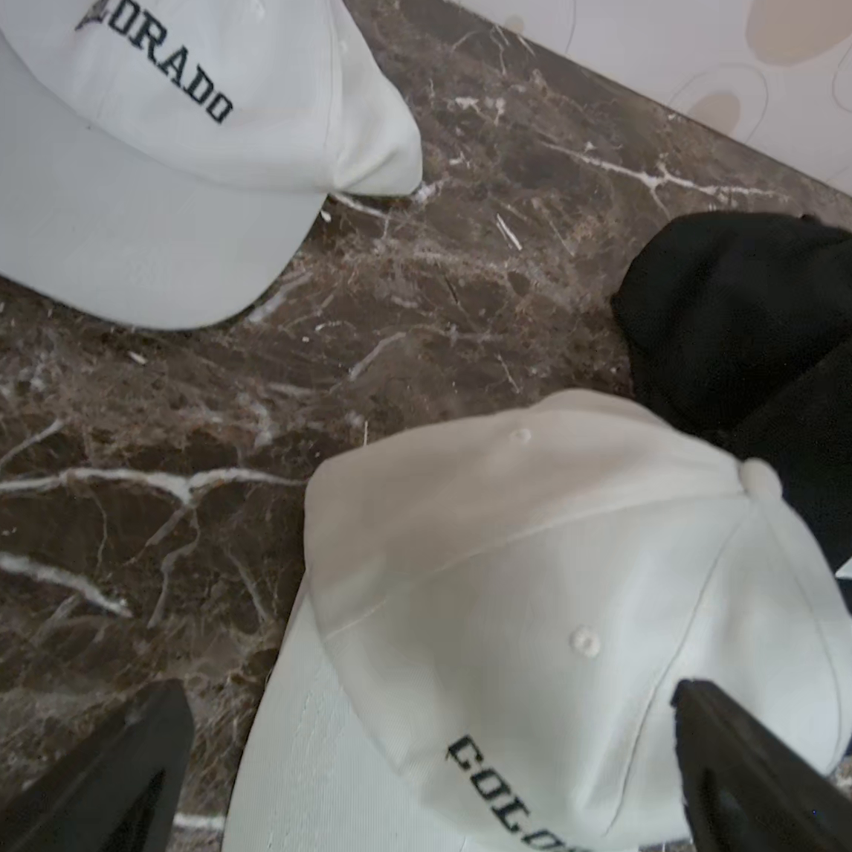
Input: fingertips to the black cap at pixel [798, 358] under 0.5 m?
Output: Yes.
